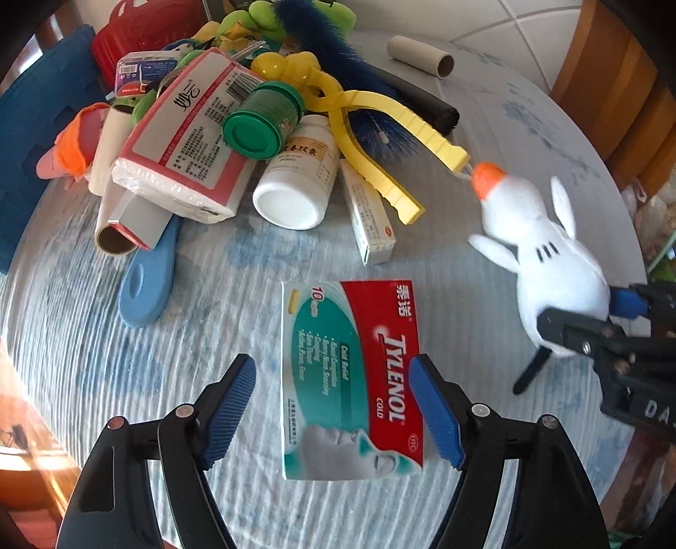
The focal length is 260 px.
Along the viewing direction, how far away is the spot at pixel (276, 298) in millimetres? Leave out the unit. 156
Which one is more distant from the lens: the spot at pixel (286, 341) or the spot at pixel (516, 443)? spot at pixel (286, 341)
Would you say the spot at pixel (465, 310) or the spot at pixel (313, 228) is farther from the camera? spot at pixel (313, 228)
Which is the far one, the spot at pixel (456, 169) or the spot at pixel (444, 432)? spot at pixel (456, 169)
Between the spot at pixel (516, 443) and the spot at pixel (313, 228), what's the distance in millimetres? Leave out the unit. 162
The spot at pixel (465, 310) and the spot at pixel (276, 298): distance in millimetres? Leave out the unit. 117
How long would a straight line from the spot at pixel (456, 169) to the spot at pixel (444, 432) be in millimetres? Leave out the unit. 115
